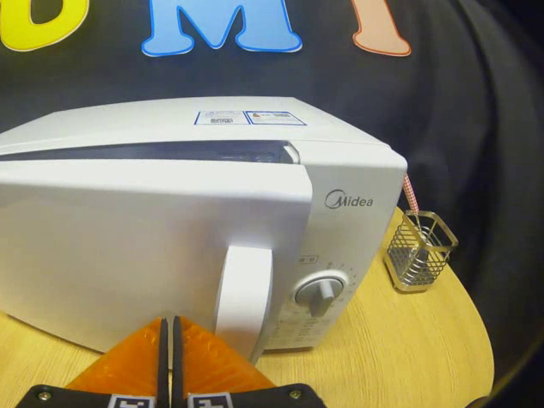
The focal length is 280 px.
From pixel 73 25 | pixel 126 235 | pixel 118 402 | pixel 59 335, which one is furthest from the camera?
pixel 73 25

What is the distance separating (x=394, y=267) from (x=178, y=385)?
39.2cm

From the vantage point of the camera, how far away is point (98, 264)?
0.132m

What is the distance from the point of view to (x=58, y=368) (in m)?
0.184

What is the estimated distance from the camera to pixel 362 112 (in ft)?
2.000

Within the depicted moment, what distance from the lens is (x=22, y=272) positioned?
0.145 m

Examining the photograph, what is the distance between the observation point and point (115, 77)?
1.631 feet

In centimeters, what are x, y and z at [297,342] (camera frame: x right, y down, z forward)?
(3.8, 15.9, 25.9)

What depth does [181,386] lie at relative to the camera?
0.076m

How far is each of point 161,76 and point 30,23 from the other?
1.339 feet

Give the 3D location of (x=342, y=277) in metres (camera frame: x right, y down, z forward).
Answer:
(0.056, 0.060, 0.201)

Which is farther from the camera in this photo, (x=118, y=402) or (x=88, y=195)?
(x=88, y=195)

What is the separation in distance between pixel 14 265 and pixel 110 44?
583 mm

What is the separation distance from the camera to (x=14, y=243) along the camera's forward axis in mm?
127

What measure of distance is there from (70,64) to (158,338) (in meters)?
0.684

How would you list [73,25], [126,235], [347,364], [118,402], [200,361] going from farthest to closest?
[73,25], [347,364], [126,235], [200,361], [118,402]

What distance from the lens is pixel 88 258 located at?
13.0 cm

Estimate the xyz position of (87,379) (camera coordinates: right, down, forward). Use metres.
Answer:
(-0.058, 0.074, 0.065)

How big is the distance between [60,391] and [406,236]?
0.478m

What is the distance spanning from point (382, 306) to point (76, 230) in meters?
0.370

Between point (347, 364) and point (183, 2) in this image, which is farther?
point (183, 2)

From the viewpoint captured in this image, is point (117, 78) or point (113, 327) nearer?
point (113, 327)

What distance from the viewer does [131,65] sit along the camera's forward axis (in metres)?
0.493
